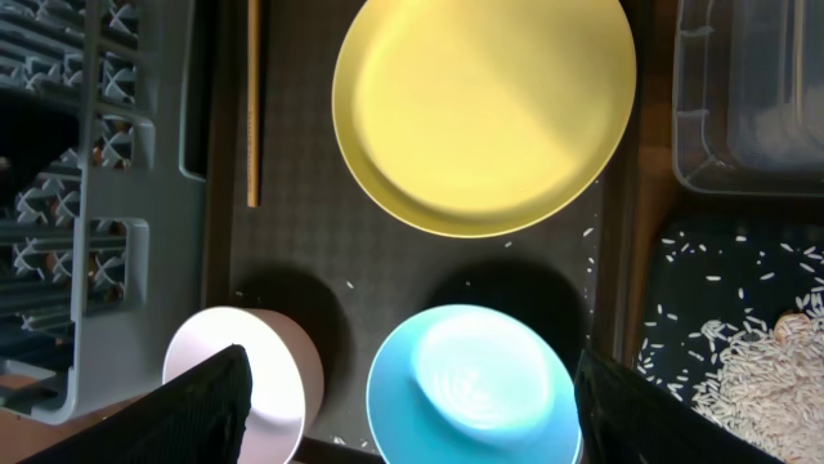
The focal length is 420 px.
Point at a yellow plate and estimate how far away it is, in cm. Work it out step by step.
Pixel: (484, 84)
Opposite edges: (334, 118), (627, 118)
Apparent span = 627 - 334 = 293 px
Actual span: about 18.1 cm
Depth = focal length * actual span / apparent span = 420 * 18.1 / 293 = 25.9 cm
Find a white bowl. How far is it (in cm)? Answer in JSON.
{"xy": [213, 330], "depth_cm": 30.2}
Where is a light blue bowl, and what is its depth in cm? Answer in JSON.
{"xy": [470, 393], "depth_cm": 27.4}
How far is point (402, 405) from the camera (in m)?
0.27
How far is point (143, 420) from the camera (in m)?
0.06
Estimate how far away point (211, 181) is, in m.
0.33
